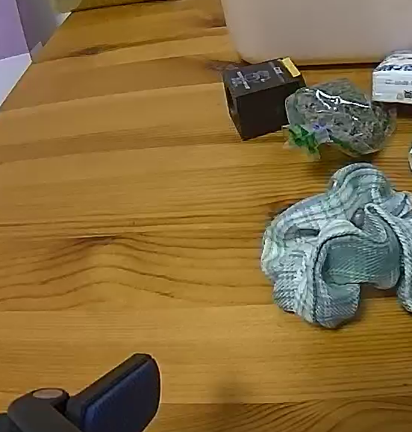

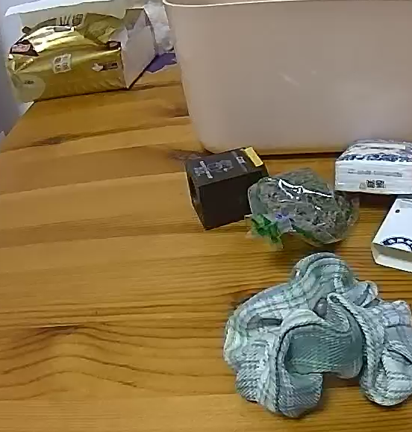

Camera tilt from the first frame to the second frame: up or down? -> up
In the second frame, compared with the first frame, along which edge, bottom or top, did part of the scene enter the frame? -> top
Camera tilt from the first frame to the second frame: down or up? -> up
